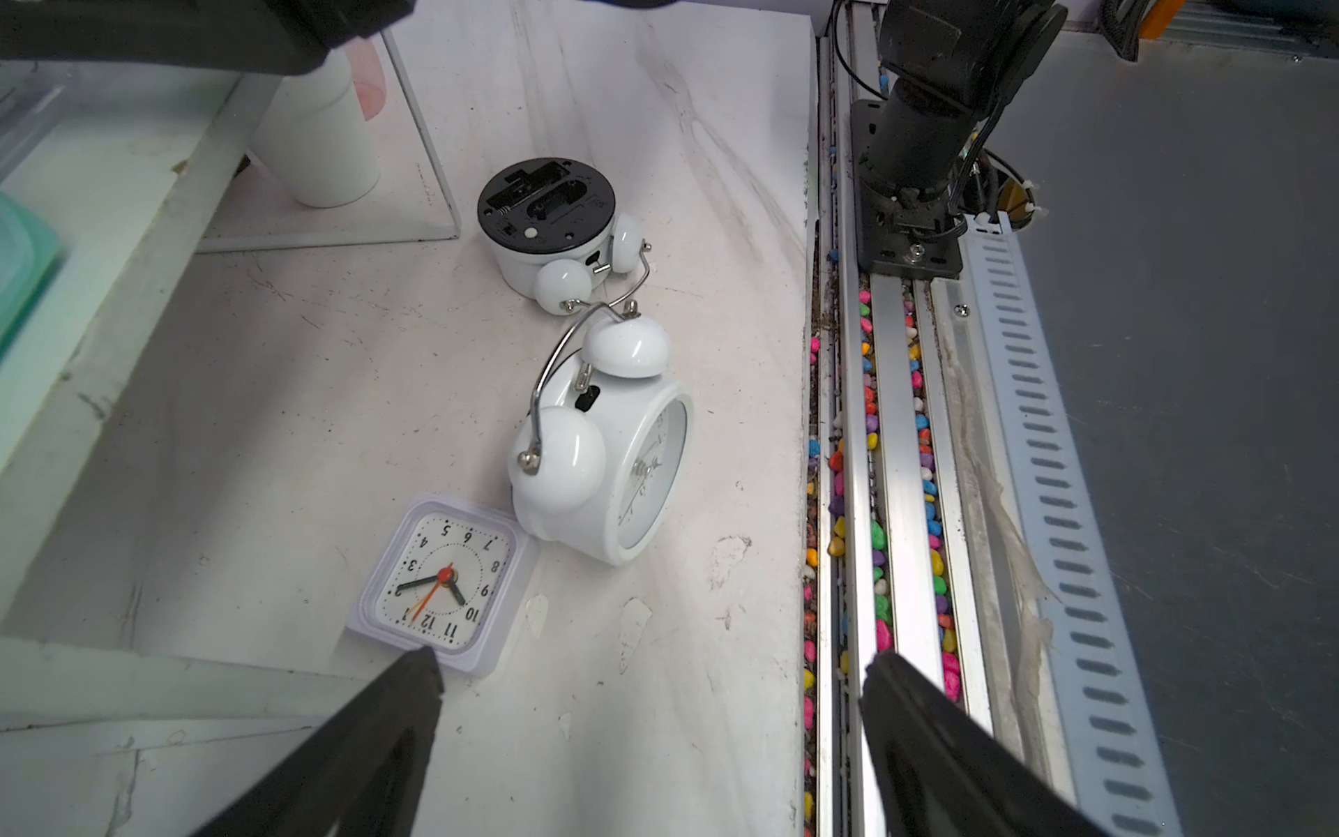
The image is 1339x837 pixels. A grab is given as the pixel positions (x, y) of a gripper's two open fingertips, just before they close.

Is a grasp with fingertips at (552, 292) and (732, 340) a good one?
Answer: No

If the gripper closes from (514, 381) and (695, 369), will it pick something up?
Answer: Yes

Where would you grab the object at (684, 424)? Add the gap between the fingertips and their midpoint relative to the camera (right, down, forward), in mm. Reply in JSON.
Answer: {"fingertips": [[485, 469], [686, 351]], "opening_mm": 90, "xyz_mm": [-26, -2, 184]}

